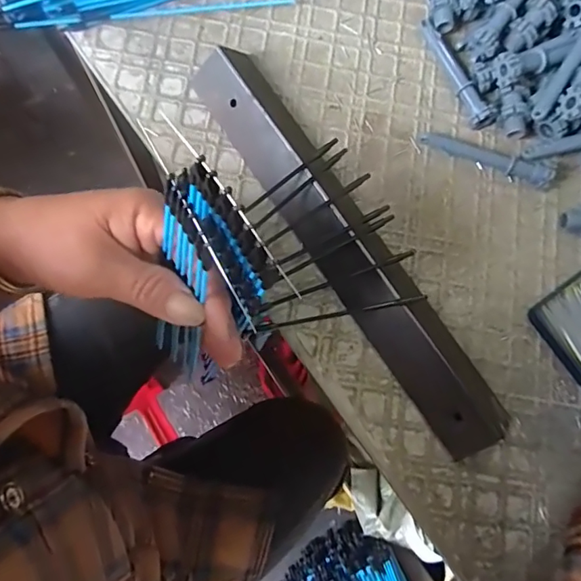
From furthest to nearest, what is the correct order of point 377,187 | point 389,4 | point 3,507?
point 389,4 → point 377,187 → point 3,507

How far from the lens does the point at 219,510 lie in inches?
19.50

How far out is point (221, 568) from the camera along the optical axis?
47.0 centimetres

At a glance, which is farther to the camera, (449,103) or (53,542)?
(449,103)

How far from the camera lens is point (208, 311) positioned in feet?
0.777

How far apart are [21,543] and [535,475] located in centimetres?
29.7

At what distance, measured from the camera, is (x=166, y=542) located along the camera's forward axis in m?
0.457

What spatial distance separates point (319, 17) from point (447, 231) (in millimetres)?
194

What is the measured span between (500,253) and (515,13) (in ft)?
0.567

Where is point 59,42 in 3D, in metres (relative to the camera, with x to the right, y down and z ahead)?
(-0.544, -0.582, 1.158)

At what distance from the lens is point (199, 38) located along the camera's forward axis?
0.368 meters

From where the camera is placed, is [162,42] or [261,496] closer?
[162,42]

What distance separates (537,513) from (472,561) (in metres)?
0.052

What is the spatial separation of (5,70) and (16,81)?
0.107 metres

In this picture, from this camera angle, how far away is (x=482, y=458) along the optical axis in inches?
12.63

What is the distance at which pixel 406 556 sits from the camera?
833mm

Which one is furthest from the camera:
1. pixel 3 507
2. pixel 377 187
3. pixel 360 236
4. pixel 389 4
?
pixel 389 4

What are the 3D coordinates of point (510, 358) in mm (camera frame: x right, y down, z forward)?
(149, 46, 335)

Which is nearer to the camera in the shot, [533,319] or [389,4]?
[533,319]

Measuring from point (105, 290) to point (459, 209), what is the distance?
0.825ft

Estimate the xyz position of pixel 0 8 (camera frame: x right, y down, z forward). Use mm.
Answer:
(-194, -189, 329)

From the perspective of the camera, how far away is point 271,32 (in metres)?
0.374

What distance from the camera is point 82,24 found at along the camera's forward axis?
35.4 cm
